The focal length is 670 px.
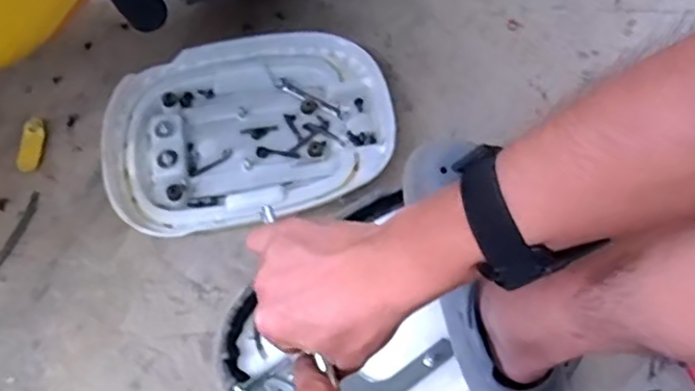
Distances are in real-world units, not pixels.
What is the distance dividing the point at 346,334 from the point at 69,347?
50.3 cm

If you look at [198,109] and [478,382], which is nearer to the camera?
[478,382]

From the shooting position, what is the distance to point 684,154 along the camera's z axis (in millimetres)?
255

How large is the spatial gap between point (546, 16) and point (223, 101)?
472 mm

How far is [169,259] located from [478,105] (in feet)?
1.43

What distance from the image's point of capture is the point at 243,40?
2.933 ft

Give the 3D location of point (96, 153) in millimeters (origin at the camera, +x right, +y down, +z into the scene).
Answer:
(-322, -54, 854)

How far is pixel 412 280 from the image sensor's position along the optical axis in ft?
1.12

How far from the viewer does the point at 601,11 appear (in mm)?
942

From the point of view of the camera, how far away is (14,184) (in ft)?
2.80

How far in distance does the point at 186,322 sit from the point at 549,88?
0.55 m

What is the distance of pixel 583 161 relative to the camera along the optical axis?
27.8cm

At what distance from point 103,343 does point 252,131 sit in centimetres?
31.0

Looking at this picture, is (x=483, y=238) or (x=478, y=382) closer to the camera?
(x=483, y=238)

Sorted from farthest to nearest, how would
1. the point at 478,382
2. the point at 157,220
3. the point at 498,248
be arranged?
the point at 157,220 > the point at 478,382 > the point at 498,248

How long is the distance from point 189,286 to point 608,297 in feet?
1.63

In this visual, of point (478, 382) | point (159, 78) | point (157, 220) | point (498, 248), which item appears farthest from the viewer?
point (159, 78)

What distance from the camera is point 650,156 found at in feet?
0.86

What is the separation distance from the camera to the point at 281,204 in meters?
0.79

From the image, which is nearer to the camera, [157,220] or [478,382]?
[478,382]

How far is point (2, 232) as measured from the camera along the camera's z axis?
82.0 centimetres

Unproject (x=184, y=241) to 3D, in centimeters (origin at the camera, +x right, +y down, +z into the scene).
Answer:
(-19.5, 5.5, 79.8)

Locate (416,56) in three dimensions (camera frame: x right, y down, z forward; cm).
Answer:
(9.5, -19.2, 92.0)
